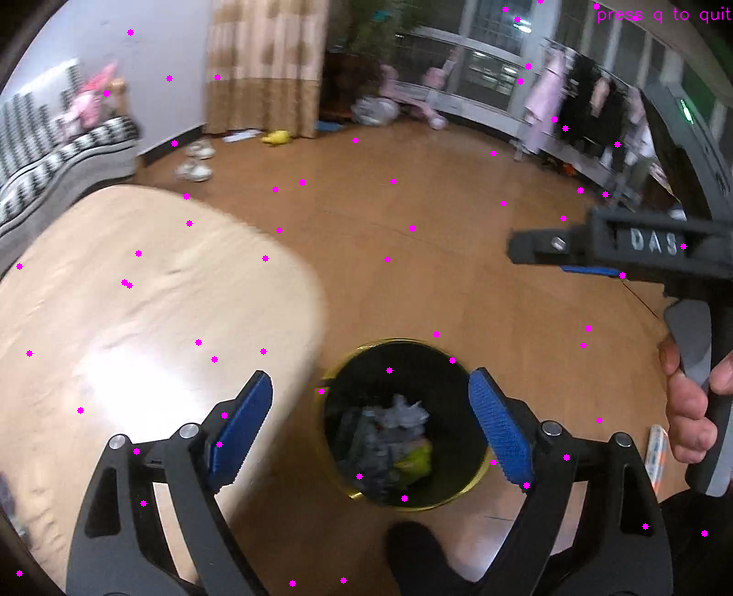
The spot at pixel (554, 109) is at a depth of 1.506 m.
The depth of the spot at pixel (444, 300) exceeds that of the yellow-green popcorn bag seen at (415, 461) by 0.381 m.
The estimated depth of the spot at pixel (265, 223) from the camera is 0.961 m.
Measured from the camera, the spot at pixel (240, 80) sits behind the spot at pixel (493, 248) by 0.284 m.
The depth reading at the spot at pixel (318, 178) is 1.224 m.
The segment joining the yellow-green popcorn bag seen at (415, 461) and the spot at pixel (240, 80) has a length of 2.184 m.
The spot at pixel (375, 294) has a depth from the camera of 0.807 m.
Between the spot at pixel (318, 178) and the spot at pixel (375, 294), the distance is 0.735 m.
